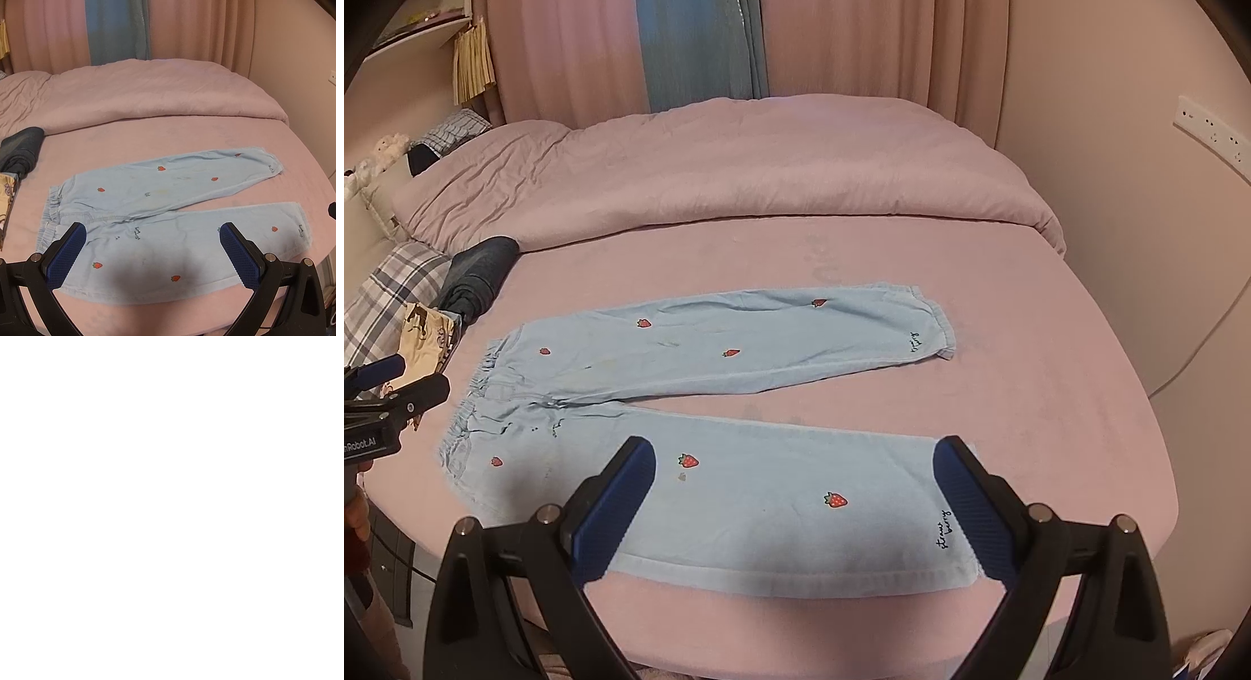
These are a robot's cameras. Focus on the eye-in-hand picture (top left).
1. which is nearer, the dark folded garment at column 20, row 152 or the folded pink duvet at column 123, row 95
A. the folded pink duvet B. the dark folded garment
B
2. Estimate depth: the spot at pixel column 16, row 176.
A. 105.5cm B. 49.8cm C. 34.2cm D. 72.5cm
C
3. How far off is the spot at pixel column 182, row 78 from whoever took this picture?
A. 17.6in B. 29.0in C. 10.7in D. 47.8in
B
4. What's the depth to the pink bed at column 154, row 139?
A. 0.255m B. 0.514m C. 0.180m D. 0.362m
B
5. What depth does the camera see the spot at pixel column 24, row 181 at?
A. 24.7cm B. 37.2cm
B
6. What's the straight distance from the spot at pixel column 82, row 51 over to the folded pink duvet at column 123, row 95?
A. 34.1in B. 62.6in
A
